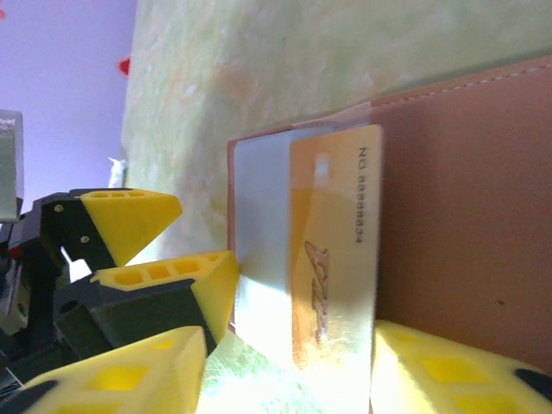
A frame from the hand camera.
If the two vertical halves of the frame changed places, would the part of the card holder located at (466, 198) be found to the right of the centre line?
Answer:
no
To get the card holder located at (466, 198) out of the picture by the shortest sideways route, do I slide it left or right?
Answer:
right
